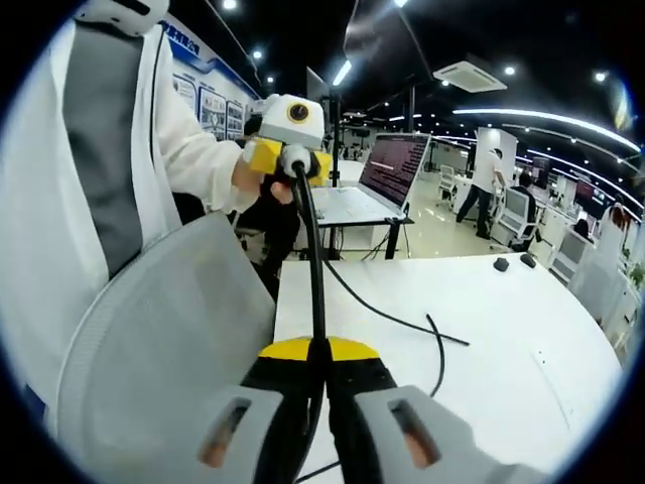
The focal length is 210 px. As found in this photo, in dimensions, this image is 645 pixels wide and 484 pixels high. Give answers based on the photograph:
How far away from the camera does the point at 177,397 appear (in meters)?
0.16

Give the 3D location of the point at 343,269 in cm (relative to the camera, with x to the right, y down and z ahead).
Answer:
(5.7, 7.1, 58.4)

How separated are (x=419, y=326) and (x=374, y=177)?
51.7 centimetres

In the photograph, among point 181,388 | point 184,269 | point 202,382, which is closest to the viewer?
point 181,388

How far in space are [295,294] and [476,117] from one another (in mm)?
6224

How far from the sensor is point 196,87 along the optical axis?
165.5cm

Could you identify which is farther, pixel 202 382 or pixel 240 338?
pixel 240 338

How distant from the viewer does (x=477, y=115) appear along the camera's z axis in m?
3.61

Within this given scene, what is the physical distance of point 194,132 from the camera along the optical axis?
11.76 inches

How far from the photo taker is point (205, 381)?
206mm

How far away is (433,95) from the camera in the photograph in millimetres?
3453

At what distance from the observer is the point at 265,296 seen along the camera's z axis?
425mm

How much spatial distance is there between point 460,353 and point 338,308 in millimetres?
286

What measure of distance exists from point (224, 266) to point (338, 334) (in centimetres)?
24.3

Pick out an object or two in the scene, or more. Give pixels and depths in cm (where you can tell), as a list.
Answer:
- gland (296, 158): 13.3 cm
- cable (311, 251)

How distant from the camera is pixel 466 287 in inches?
20.10

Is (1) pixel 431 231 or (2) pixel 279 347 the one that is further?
(1) pixel 431 231

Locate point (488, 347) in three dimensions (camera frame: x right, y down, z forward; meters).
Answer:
(0.360, 0.224, 0.315)
